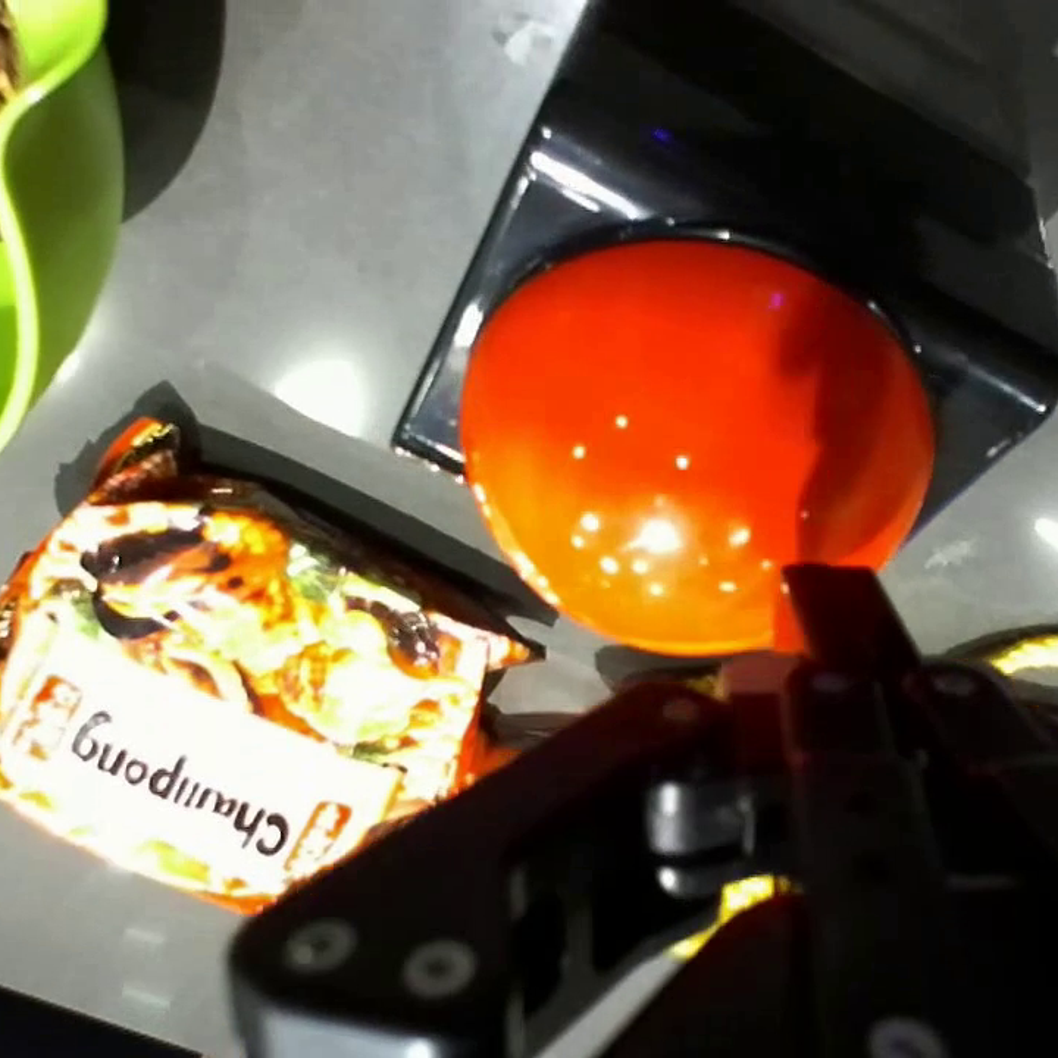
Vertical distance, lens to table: 24 centimetres
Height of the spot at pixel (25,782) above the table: 9 centimetres
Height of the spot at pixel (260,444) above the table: 0 centimetres
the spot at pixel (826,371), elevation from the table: 9 centimetres
